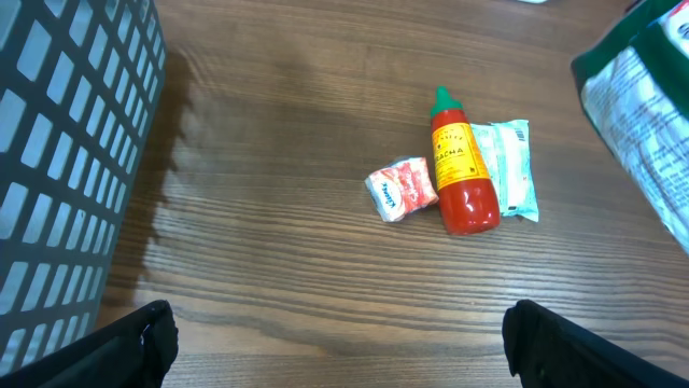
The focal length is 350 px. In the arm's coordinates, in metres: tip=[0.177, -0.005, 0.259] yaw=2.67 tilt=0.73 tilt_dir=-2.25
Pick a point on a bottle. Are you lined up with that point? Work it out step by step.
Bottle: pixel (469, 208)
Going straight down, the gripper lands at: (294, 293)
Error right in the picture: about 0.172 m
Error up in the picture: about 0.087 m
Picture right, in the arm's axes = (cos(yaw), sin(yaw)) = (cos(2.67), sin(2.67)) = (-0.891, 0.454)
Picture up, in the arm's axes = (-sin(yaw), cos(yaw)) = (-0.454, -0.891)
Move = error right * picture right + error up * picture up = 0.172 * (-0.891, 0.454) + 0.087 * (-0.454, -0.891) = (-0.193, 0.001) m
Goal = tip + move = (0.177, -0.005) + (-0.193, 0.001) = (-0.016, -0.004) m
Length of the move = sqrt((-0.193)^2 + 0.001^2) = 0.193 m
Lined up (within 0.02 m)? 0.193 >= 0.02, so no
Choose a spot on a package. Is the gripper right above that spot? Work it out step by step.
Package: pixel (401, 188)
Going straight down, the gripper lands at: (294, 293)
Error right in the picture: about 0.107 m
Error up in the picture: about 0.111 m
Picture right, in the arm's axes = (cos(yaw), sin(yaw)) = (cos(2.67), sin(2.67)) = (-0.891, 0.454)
Picture up, in the arm's axes = (-sin(yaw), cos(yaw)) = (-0.454, -0.891)
Move = error right * picture right + error up * picture up = 0.107 * (-0.891, 0.454) + 0.111 * (-0.454, -0.891) = (-0.146, -0.050) m
Goal = tip + move = (0.177, -0.005) + (-0.146, -0.050) = (0.031, -0.055) m
Length of the move = sqrt((-0.146)^2 + (-0.050)^2) = 0.154 m
Lined up (within 0.02 m)? 0.154 >= 0.02, so no
